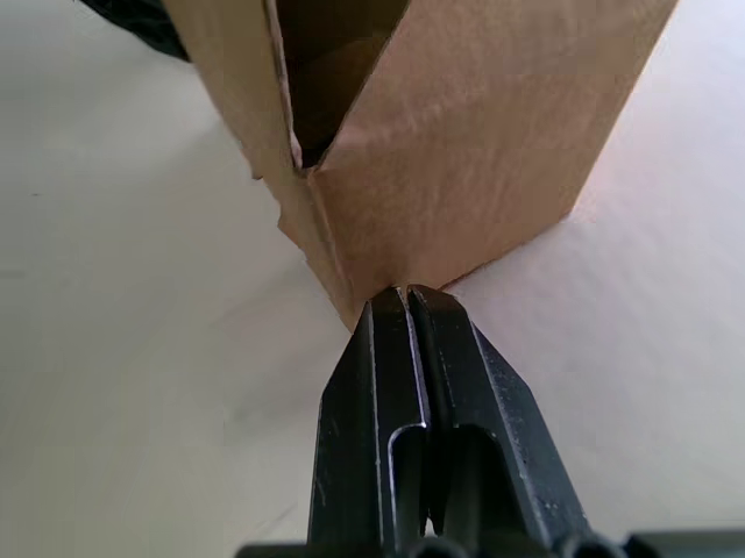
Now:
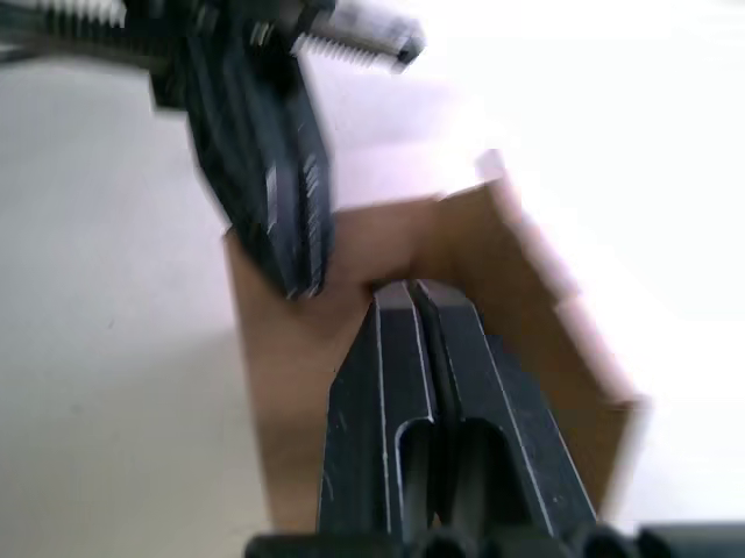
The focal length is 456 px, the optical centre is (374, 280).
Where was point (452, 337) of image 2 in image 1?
on the gripper
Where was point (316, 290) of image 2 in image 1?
moved
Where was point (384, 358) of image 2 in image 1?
on the gripper
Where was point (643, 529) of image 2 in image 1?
on the gripper
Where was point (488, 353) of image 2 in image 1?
on the gripper
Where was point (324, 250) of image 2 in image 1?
moved
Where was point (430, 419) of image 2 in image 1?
on the gripper
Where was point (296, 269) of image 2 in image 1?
moved
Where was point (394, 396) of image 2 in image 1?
on the gripper
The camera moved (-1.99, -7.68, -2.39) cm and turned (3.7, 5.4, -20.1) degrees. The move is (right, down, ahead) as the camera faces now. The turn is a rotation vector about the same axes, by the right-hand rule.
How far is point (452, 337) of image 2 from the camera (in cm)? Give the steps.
In image 1: it moves with the camera, so can't triangulate
Estimated depth ≈ 6.9 cm
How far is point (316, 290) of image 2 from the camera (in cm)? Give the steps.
In image 1: it moved, so can't triangulate
Estimated depth ≈ 10.5 cm
